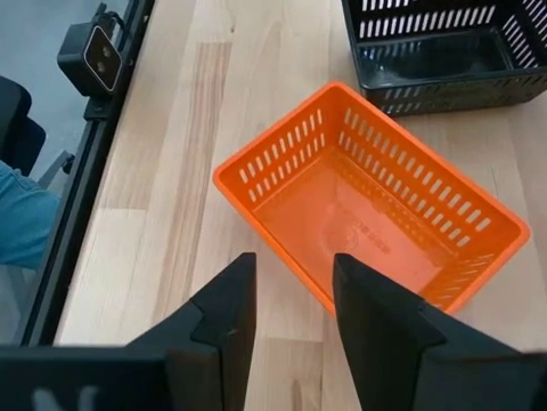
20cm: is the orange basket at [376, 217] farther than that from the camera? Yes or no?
yes
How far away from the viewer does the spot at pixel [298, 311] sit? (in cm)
25.1
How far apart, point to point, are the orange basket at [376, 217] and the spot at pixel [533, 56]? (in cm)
18.8
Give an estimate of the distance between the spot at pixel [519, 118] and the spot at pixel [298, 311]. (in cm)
23.0
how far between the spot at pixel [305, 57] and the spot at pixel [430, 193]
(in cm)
18.1
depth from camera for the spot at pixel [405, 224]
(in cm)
27.0
